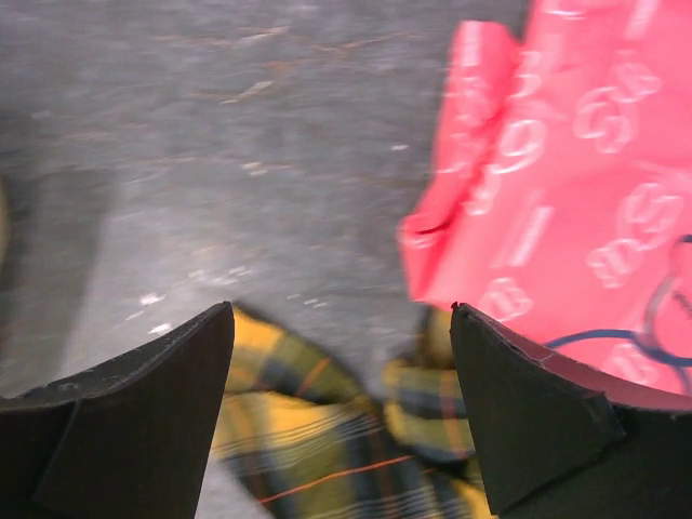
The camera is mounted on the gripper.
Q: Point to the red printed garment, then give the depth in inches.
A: column 561, row 194, 10 inches
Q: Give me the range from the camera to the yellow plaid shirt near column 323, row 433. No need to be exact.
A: 12 inches
